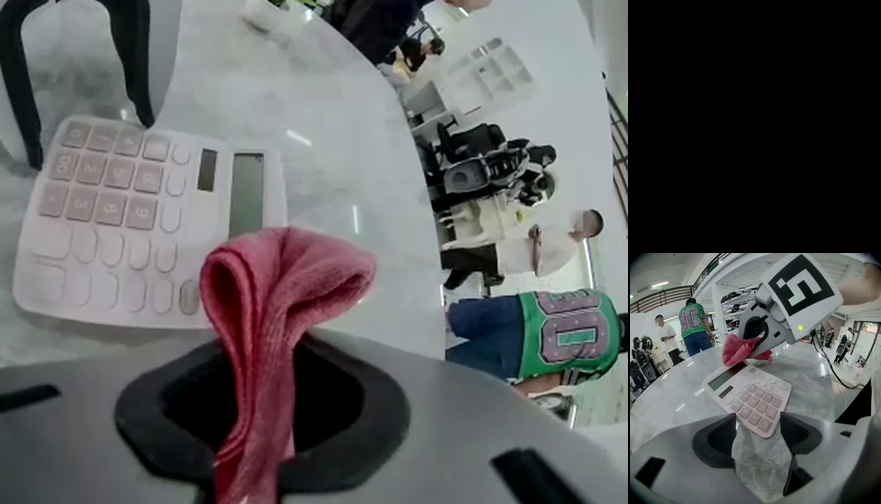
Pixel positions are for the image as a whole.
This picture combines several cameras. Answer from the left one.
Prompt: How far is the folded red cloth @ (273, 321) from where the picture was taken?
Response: 3.3 in

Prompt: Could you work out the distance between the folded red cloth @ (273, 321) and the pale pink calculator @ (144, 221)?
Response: 3.3 in

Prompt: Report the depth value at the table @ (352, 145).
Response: 11.7 in

